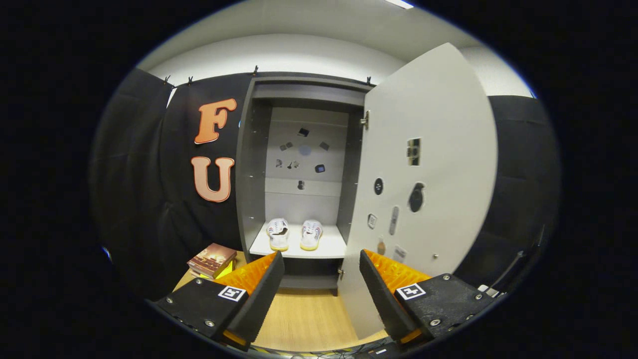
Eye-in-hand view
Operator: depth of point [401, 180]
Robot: It's roughly 27 cm from the lens.
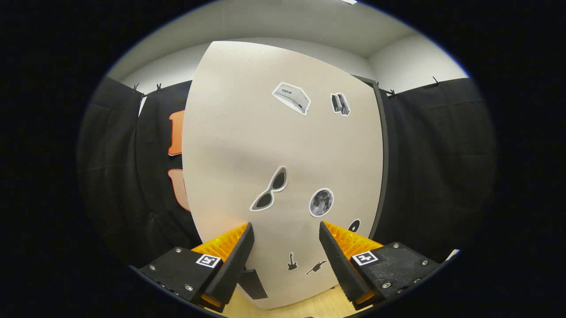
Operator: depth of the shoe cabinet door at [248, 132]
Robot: It's roughly 14 cm from the lens.
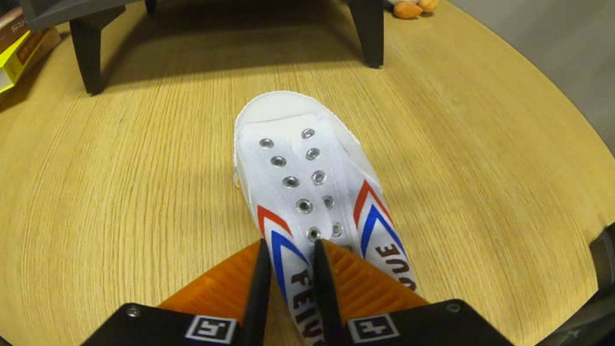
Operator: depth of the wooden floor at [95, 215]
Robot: It's roughly 18 cm from the lens.
